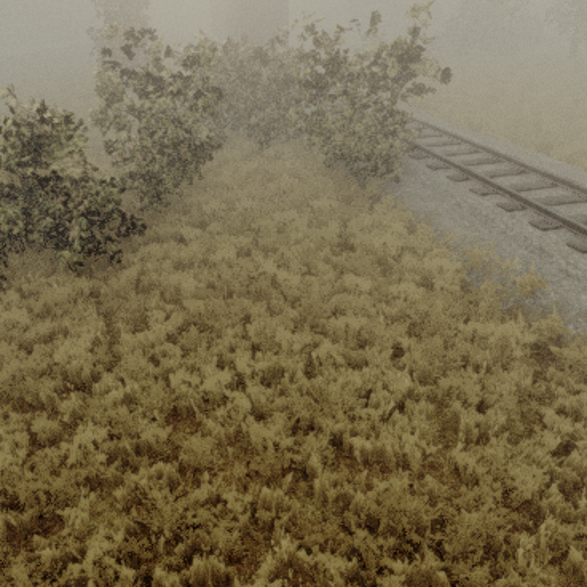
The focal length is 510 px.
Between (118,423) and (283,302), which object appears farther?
(283,302)

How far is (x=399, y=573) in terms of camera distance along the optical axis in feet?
16.3

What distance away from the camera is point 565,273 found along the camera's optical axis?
9405mm

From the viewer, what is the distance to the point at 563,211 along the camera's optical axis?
11476mm

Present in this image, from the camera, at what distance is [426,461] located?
627cm

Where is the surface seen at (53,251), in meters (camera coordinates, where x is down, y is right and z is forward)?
(-0.90, -5.06, 10.16)

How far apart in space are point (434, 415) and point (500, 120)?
1621cm

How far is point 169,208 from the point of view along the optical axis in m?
12.4

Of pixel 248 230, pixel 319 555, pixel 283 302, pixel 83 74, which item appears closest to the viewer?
pixel 319 555

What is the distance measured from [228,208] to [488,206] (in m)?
5.94

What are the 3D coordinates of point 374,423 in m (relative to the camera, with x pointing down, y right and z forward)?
(1.68, 1.00, 6.83)

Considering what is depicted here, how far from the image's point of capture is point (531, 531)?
18.7 ft

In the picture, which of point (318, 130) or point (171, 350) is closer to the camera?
point (171, 350)

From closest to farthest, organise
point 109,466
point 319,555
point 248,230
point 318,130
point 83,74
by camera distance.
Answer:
1. point 319,555
2. point 109,466
3. point 248,230
4. point 318,130
5. point 83,74

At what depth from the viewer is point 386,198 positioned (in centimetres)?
1320

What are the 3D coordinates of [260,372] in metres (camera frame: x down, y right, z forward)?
(1.14, -0.51, 7.44)

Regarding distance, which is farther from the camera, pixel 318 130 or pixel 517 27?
pixel 517 27

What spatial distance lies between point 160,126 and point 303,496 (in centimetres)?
930

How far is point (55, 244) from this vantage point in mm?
10330
